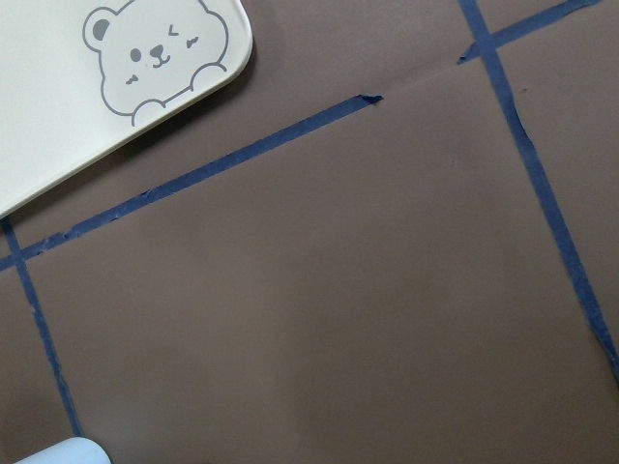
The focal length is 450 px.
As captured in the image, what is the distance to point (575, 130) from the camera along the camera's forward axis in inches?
11.19

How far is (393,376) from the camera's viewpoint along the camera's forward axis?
0.312 meters

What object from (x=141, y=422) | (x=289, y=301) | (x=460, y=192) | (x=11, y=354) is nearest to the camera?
(x=460, y=192)

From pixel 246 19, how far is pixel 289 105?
7.0 centimetres

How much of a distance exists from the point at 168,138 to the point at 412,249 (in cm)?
20.0

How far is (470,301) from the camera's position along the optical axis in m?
0.301

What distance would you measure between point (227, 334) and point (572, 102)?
0.933 ft

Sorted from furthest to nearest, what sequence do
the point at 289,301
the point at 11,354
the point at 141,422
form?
the point at 11,354 → the point at 141,422 → the point at 289,301

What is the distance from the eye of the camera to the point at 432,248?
0.305 metres

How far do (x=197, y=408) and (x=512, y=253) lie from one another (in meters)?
0.255

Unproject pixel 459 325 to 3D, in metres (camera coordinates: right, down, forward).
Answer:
(0.101, 0.064, 0.302)

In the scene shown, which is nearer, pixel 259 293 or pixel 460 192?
pixel 460 192

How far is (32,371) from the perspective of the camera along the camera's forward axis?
0.373m

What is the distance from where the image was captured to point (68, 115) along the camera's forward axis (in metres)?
0.357

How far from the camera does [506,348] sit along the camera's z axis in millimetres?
297

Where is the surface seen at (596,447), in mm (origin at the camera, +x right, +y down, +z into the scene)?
(184, 140, 287)

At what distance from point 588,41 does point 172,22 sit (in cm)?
28.7

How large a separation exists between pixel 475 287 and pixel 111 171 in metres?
0.285

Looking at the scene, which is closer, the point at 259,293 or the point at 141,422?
the point at 259,293

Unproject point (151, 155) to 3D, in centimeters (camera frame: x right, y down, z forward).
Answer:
(-12.3, -5.8, 34.5)

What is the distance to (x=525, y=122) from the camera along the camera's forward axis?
29.0 cm

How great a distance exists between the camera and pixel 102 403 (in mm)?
360

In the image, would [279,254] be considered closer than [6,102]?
Yes
